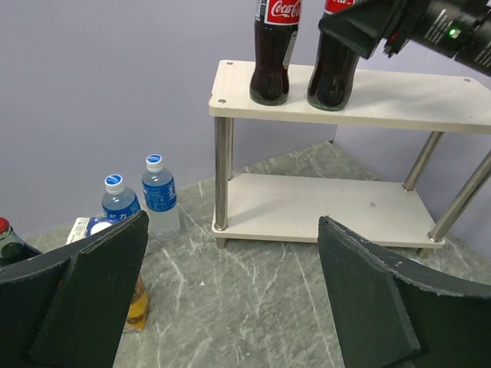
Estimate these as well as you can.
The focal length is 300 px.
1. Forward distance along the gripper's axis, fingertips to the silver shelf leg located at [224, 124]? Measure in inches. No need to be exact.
Around 11 inches to go.
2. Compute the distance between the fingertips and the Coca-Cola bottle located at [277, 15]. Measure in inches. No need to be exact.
That's about 13 inches.
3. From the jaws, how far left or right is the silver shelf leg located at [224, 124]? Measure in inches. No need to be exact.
My estimate is 1 inch left.
